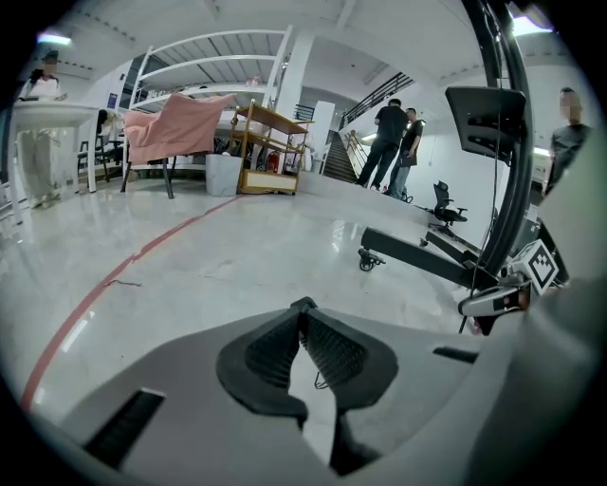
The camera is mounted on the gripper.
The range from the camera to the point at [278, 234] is 48 cm.
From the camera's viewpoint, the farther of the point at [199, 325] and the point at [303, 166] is the point at [303, 166].
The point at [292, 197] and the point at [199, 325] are 125 cm apart.
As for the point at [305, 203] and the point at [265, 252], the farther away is the point at [305, 203].
